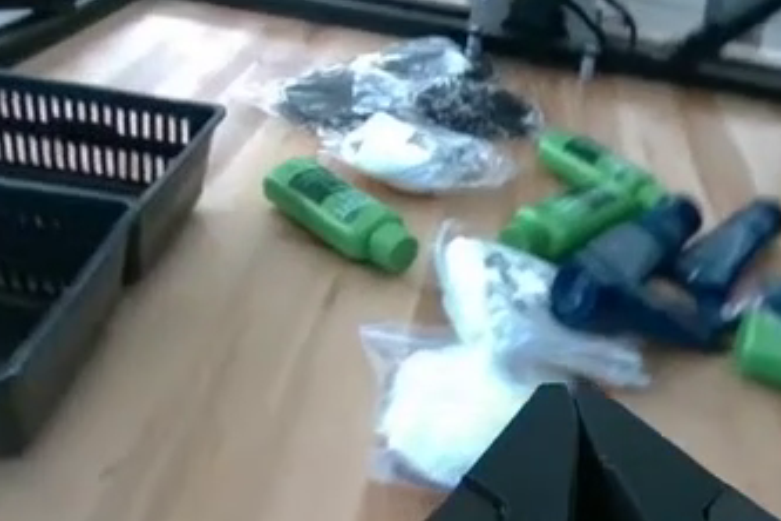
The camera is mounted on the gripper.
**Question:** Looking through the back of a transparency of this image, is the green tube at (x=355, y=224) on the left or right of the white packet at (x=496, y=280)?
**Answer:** Right.

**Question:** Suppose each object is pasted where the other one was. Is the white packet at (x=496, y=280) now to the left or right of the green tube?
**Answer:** Left.

